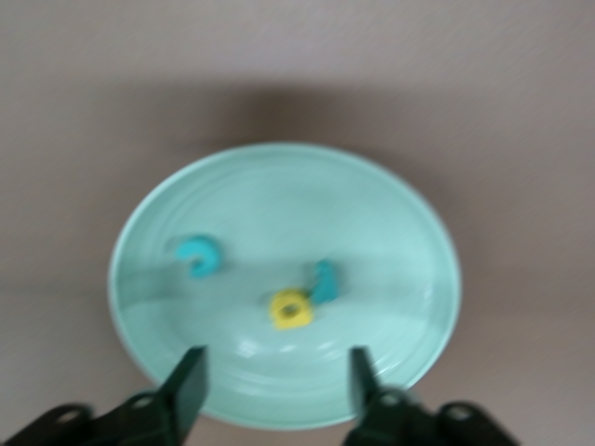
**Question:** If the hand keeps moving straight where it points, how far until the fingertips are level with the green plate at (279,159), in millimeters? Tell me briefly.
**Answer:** The approach-axis offset between the TCP and the green plate at (279,159) is 27 mm.

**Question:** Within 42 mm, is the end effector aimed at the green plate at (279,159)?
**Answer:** No.

